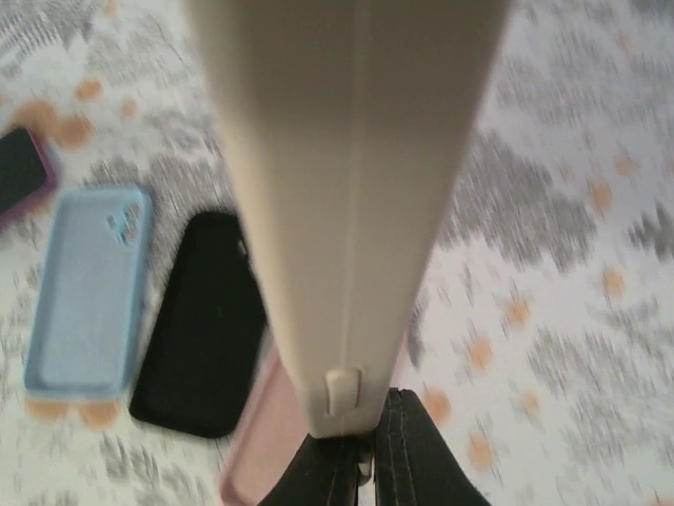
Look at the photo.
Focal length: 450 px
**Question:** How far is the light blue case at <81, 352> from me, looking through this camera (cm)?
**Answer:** Its depth is about 31.8 cm.

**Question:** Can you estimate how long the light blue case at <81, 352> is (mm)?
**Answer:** That's around 155 mm.

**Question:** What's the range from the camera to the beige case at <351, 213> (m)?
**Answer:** Maybe 0.057 m.

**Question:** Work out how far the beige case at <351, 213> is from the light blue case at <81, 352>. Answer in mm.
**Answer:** Around 337 mm, point to point.

